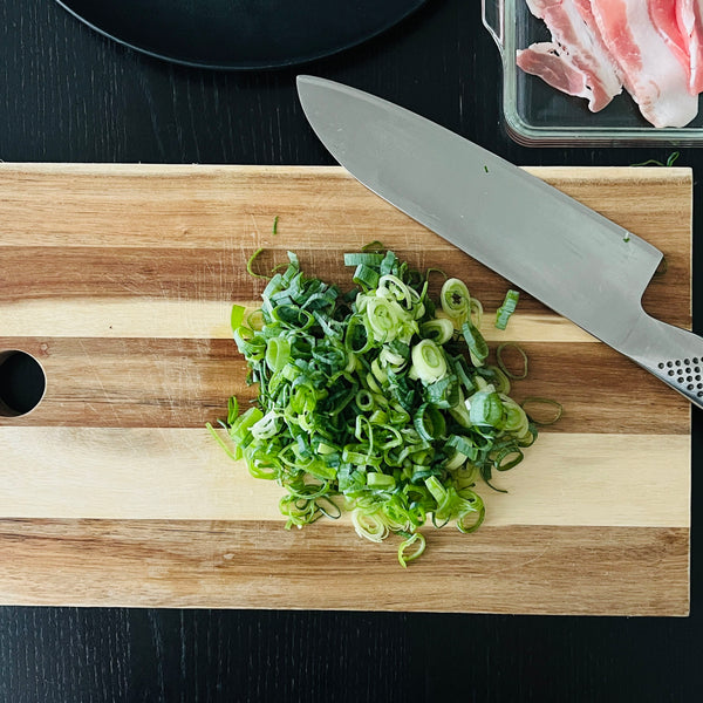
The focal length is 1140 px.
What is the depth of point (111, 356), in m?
0.559
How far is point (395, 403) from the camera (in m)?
0.533
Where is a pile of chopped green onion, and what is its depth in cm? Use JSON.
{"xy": [374, 401], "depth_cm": 53.4}
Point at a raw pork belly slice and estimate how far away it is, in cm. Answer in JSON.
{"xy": [558, 72], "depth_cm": 57.7}
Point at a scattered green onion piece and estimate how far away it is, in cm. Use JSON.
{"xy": [456, 300], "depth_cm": 55.5}
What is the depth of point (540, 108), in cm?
58.0
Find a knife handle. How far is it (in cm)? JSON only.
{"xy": [669, 355], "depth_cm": 54.4}
